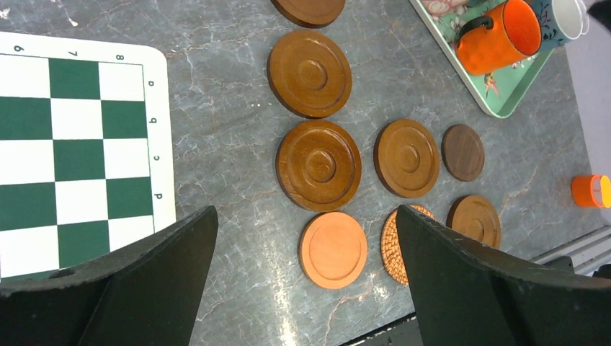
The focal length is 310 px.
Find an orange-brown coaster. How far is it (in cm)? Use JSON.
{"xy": [333, 241], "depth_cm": 36.9}
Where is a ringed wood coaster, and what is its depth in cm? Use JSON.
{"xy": [308, 66], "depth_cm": 38.0}
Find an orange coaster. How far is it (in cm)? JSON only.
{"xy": [391, 250], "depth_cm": 40.4}
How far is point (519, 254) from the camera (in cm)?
52.3
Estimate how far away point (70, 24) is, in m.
0.285
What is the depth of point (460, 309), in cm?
8.7
